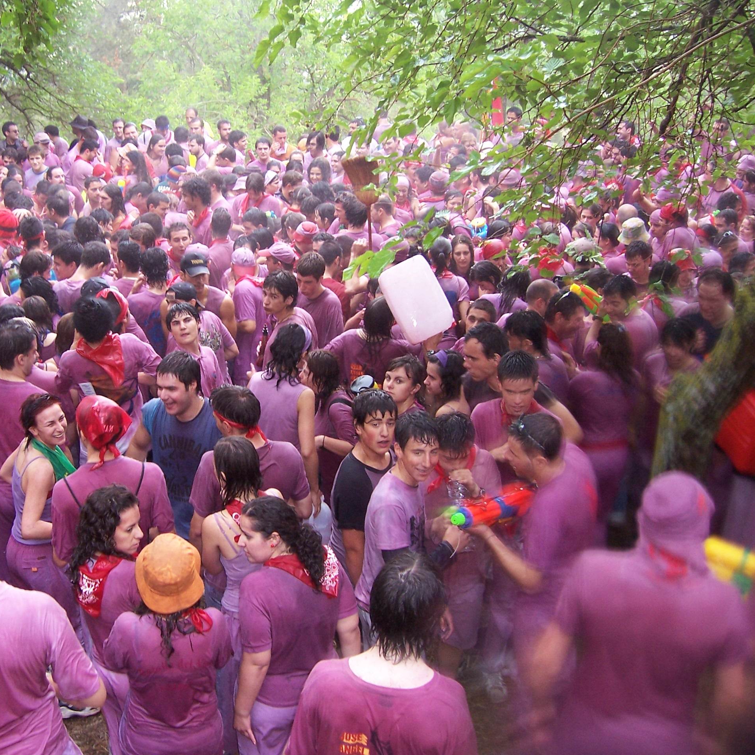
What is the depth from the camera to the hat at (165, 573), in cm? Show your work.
Edge pixels: (169, 533), (169, 613)
Actual size across the view ≈ 27.4 cm
Size in pixels = 613 − 533 = 80 px
Focal length ≈ 1050 px
Depth = focal length × actual size / size in pixels = 1050 × 27.4 / 80 = 359.6 cm
